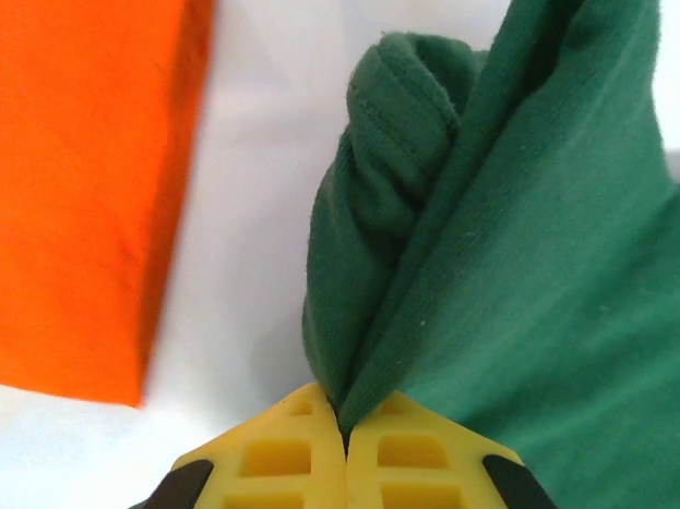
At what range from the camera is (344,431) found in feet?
0.236

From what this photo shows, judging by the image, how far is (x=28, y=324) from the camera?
8.11 inches

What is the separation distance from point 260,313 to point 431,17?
162 millimetres

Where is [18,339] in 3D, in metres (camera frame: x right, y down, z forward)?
(-0.156, 0.041, 0.207)

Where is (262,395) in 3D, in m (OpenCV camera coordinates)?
(-0.039, 0.072, 0.218)

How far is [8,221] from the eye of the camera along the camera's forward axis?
0.201m

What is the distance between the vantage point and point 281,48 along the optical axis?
0.201 m

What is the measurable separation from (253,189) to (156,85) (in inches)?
2.43

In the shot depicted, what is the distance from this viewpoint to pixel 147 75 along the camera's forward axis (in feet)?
0.619

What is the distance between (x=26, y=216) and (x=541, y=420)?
262mm

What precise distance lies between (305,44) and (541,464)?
234 mm

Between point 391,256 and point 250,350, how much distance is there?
150 mm

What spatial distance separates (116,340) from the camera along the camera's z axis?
207 millimetres

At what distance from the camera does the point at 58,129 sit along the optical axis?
0.639ft

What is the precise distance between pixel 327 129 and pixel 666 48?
6.15 inches

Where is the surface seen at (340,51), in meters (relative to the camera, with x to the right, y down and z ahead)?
(0.000, -0.095, 0.199)

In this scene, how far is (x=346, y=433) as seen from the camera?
0.234 feet

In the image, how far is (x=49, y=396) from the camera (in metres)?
0.226
